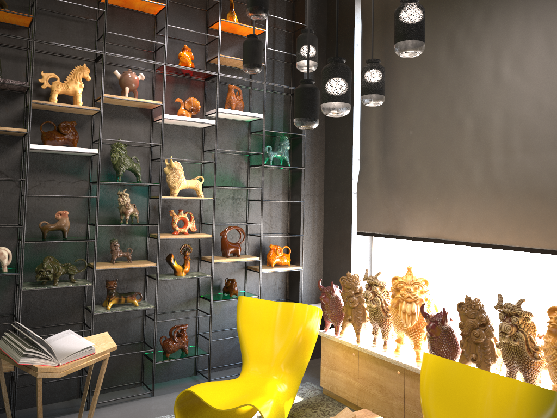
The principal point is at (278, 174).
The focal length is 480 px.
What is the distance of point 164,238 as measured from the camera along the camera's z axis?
401cm

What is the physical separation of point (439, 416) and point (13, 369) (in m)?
2.86

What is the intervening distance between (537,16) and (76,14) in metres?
3.48

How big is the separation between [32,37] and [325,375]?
3.47 meters

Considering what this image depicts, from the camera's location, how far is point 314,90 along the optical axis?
2.27 metres

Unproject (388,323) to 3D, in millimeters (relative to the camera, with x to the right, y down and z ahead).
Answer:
(801, 1087, 3501)

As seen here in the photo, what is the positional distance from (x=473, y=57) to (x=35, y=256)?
3692mm

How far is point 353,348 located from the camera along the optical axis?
3671 millimetres

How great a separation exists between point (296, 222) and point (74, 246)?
2131 millimetres

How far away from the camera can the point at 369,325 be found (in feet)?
13.7

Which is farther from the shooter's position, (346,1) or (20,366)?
(346,1)

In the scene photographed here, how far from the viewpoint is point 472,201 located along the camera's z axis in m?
3.60

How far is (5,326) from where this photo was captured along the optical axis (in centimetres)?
358

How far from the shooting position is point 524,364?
262cm

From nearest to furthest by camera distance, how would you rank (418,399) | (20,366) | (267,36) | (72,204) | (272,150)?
(20,366), (418,399), (72,204), (267,36), (272,150)

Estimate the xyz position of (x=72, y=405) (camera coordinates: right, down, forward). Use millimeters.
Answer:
(-1592, 1785, 3719)

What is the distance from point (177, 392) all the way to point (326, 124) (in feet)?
9.57

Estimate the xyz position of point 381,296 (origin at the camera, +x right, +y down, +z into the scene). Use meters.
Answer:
(0.75, 0.89, 3.51)

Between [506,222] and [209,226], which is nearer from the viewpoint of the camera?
[506,222]

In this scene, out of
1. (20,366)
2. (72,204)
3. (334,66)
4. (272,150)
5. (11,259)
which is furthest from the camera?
(272,150)

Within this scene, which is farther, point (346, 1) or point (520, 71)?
point (346, 1)

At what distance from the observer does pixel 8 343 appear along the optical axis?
10.0 feet

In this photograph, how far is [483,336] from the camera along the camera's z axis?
279cm
